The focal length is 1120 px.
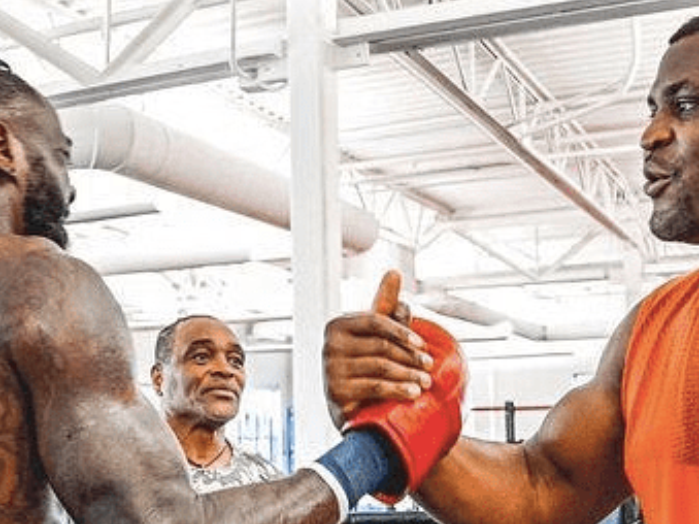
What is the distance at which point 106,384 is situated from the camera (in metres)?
1.54

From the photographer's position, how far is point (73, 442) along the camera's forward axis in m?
1.50

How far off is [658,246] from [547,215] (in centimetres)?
199

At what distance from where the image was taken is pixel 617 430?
5.59 feet

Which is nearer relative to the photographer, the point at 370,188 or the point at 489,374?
the point at 370,188

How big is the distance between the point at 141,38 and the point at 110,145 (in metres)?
0.68

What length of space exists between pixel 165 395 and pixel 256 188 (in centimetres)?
353

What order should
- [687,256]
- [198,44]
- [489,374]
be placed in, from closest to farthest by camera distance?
[198,44], [687,256], [489,374]

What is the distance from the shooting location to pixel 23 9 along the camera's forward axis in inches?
244

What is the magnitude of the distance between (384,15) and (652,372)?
310 cm

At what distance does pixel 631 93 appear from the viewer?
7701 mm

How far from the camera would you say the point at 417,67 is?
569cm

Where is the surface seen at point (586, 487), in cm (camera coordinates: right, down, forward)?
(37, 35, 174)

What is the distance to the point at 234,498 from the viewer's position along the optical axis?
1526 millimetres

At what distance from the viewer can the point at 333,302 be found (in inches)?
176

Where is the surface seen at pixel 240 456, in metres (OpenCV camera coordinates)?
(-0.29, 0.51, 2.93)

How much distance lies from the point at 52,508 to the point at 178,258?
297 inches

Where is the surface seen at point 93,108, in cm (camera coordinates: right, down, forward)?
(-121, -72, 536)

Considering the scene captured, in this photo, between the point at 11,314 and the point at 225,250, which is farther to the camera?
the point at 225,250

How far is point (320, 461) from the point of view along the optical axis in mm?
1595

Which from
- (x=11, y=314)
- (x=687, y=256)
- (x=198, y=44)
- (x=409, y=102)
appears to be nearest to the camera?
(x=11, y=314)

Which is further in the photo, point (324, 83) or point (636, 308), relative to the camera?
point (324, 83)

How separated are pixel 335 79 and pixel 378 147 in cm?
443
